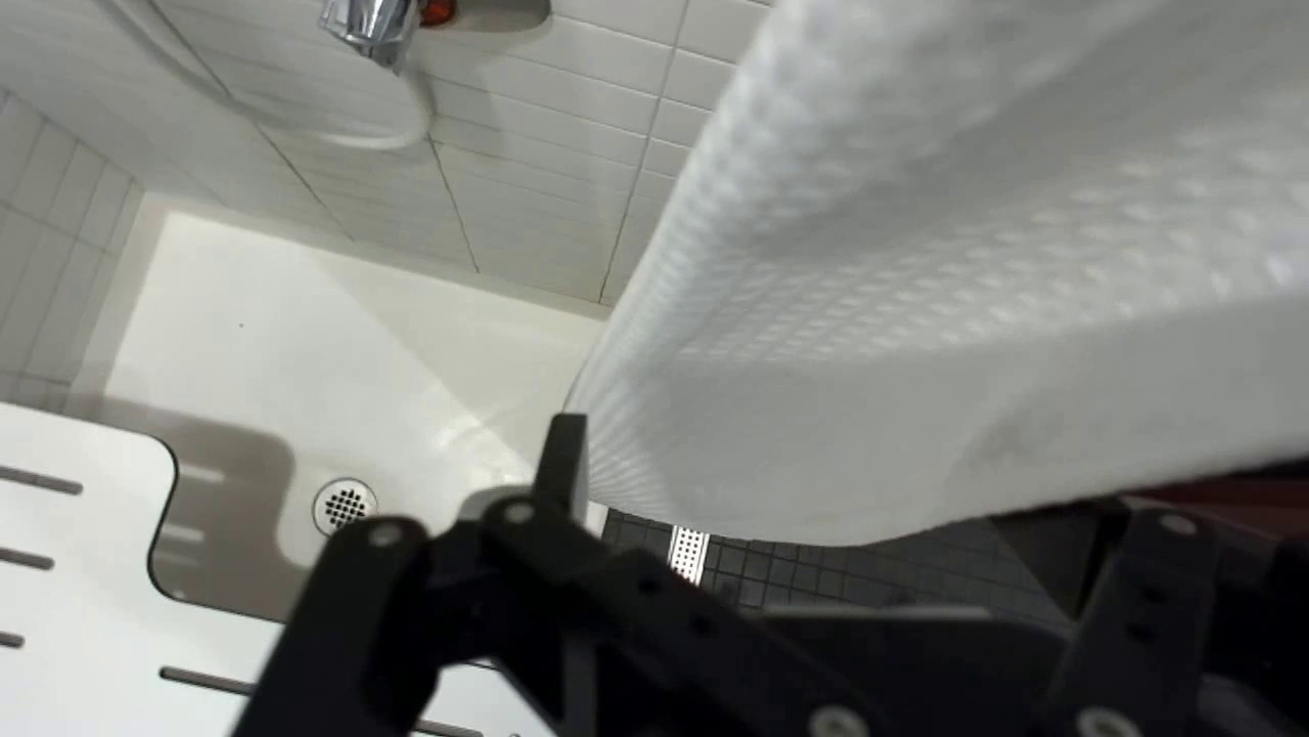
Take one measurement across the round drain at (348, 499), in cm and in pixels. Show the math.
Real size ≈ 12.2 cm
Opposite edges: (313, 516), (370, 490)
Size in pixels = √((370 − 313)² + (516 − 490)²) = 63 px
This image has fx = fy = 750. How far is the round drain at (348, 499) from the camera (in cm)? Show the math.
Distance = focal length × real size ÷ size in pixels = 750 × 12.2 ÷ 63 = 145.2 cm
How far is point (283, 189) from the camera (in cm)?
124.0
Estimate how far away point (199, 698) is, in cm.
91.9
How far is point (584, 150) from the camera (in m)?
0.79
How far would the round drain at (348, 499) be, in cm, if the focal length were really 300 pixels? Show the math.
Distance = focal length × real size ÷ size in pixels = 300 × 12.2 ÷ 63 = 58.1 cm
